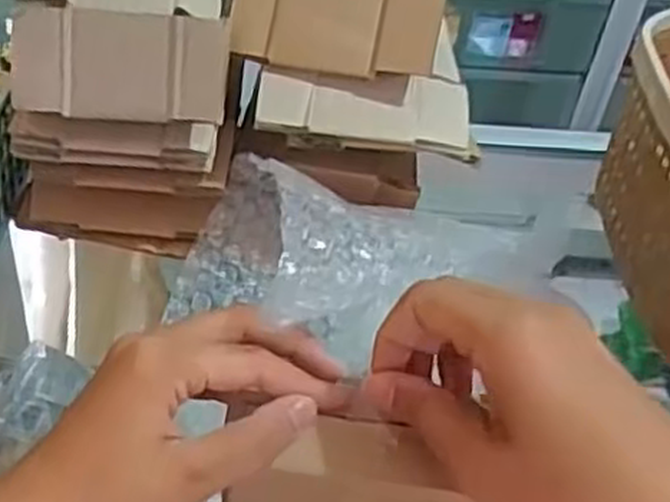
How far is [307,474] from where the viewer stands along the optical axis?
0.318 meters

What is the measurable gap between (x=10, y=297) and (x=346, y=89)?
57.3 cm

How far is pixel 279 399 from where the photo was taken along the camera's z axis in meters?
0.315

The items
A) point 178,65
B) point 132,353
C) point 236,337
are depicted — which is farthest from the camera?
point 178,65

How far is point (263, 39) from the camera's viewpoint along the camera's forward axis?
442 millimetres

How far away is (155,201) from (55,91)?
7.6cm

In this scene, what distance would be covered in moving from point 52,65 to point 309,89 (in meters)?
0.125

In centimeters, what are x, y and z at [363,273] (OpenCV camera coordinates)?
(1.0, 0.9, 34.8)

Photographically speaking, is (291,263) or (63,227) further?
(63,227)

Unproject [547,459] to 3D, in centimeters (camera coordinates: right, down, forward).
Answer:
(6.1, 6.2, 27.1)

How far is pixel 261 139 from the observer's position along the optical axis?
0.452 m

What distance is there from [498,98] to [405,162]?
1.585 m

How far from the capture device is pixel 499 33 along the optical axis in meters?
1.945

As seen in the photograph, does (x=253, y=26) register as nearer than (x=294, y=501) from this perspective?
No

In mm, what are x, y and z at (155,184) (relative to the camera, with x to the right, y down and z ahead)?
(-91, -34, 437)

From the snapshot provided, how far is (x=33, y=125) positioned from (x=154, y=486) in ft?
0.675

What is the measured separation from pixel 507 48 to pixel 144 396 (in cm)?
178.7

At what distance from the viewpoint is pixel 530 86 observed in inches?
77.84

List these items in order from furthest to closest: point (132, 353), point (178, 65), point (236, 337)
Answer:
point (178, 65) → point (236, 337) → point (132, 353)

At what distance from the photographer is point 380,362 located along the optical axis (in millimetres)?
329

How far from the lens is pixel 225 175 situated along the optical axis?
1.453 feet

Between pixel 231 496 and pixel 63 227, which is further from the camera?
pixel 63 227

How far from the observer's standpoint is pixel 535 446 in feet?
0.894
